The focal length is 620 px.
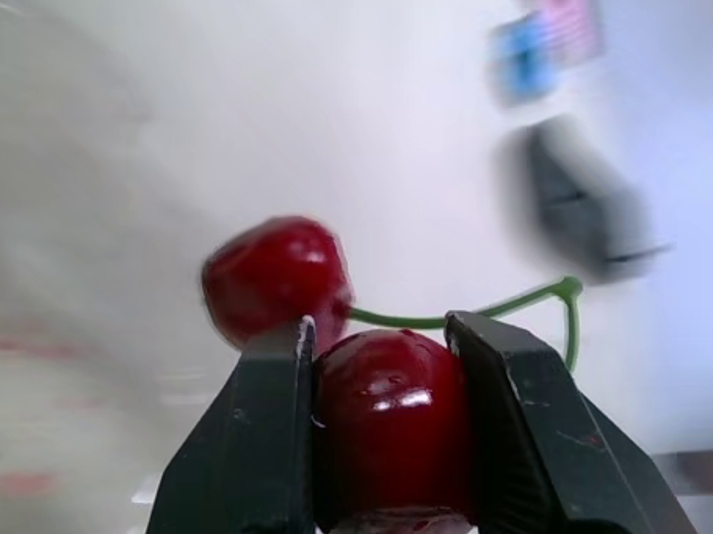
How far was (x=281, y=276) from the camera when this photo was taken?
0.335ft

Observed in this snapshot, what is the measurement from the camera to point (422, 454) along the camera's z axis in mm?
75

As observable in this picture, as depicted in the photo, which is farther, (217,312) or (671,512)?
(217,312)

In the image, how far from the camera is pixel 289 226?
106 millimetres

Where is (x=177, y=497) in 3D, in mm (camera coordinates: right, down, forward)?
(-18, 23, 60)

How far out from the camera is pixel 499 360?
0.248 ft

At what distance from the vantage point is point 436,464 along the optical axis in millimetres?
75

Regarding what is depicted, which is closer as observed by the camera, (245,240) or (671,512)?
(671,512)

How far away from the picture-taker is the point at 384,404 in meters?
0.076

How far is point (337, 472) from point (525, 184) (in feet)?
1.504

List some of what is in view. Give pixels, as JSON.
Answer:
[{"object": "green stem", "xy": [514, 307]}]

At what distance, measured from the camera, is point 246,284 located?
0.103 meters

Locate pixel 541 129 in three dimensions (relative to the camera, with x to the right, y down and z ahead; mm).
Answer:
(151, -113, 519)

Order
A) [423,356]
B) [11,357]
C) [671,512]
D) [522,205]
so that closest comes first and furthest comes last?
1. [671,512]
2. [423,356]
3. [11,357]
4. [522,205]

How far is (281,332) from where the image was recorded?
86mm

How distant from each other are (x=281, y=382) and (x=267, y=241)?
0.037 m

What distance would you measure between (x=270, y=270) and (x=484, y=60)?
48.7 centimetres
